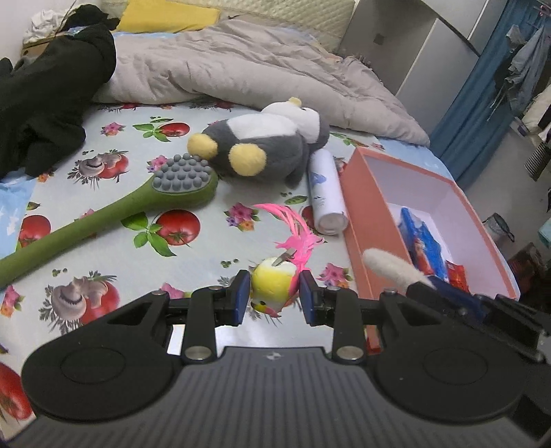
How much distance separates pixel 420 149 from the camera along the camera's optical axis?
3.054ft

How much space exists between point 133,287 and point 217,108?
1.652 ft

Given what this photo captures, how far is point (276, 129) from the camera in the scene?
0.42 meters

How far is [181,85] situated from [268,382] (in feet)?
2.18

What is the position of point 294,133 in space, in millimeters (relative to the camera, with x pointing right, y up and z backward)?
(37, 150, -455)

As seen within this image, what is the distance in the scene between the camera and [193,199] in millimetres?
386

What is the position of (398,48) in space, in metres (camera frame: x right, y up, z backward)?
(1.016, 1.370, -1.595)

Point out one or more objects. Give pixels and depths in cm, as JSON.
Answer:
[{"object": "yellow feathered toy", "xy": [274, 284], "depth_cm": 14.8}]

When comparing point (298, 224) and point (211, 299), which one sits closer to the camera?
point (211, 299)

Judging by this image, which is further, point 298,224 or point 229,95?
point 229,95

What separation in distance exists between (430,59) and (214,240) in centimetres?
211.1

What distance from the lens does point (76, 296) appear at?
0.24 meters

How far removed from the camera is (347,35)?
1651mm

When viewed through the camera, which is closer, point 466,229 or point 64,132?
point 64,132

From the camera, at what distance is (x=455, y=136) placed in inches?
77.27

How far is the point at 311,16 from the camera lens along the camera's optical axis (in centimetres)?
146.3

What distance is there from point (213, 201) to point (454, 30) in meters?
2.21

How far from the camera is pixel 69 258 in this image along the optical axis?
27.1 cm
